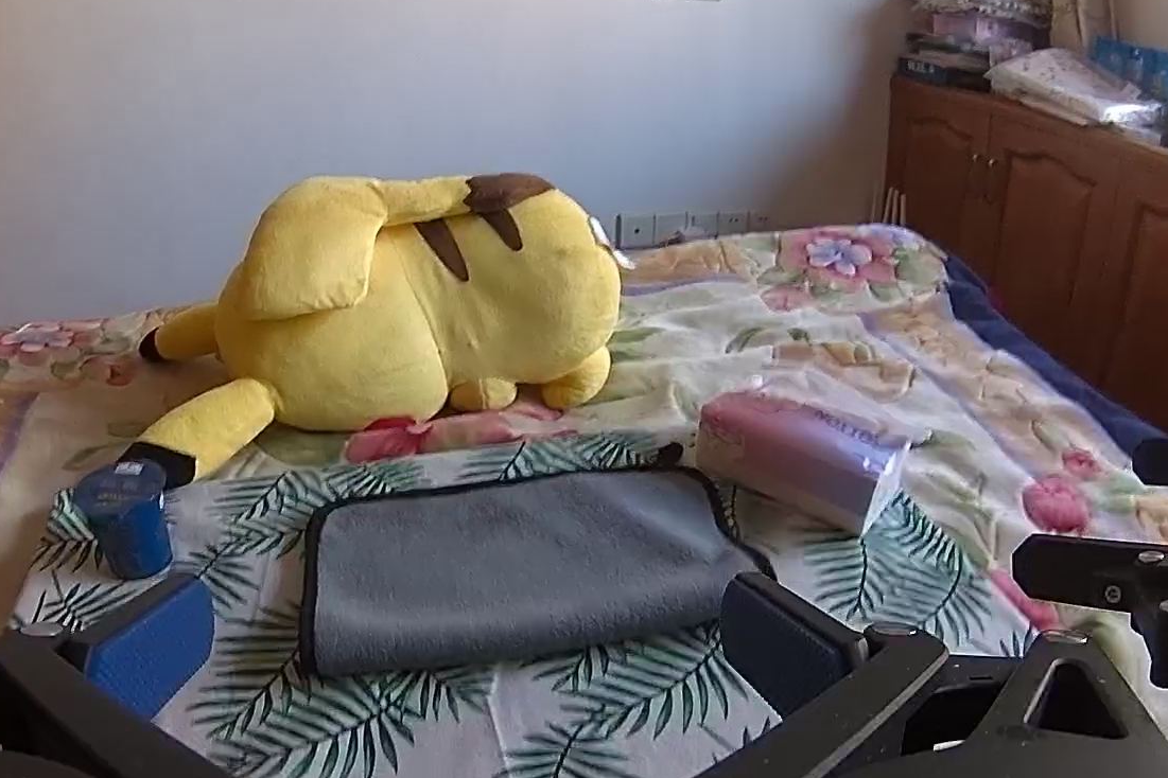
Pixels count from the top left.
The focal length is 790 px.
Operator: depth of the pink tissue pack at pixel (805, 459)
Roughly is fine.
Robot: 53 centimetres
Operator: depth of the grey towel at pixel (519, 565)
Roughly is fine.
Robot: 50 centimetres
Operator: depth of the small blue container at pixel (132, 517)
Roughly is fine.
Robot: 48 centimetres
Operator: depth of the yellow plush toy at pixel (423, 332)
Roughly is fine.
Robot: 69 centimetres
